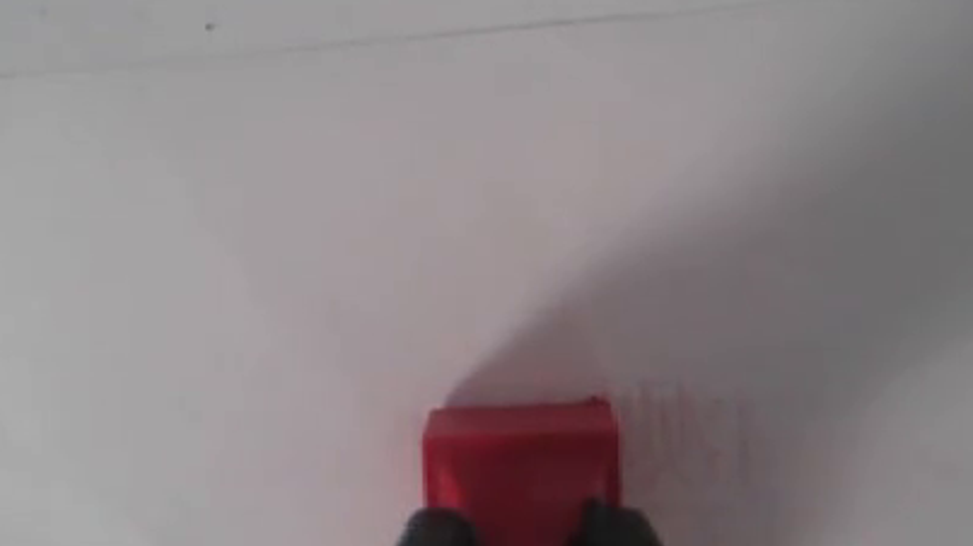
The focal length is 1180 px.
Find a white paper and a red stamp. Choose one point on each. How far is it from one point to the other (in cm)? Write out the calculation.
White paper: pixel (247, 358), depth ≈ 12.6 cm
Red stamp: pixel (517, 462), depth ≈ 11.9 cm
Offset in the image plane ≈ 3.0 cm
Depth offset = 12.6 - 11.9 = 0.7 cm
Distance = sqrt(offset in the image plane^2 + depth offset^2) = sqrt(3.0^2 + 0.7^2) = 3.1 cm
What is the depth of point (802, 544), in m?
0.129
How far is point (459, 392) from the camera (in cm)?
12.7
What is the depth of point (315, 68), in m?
0.122
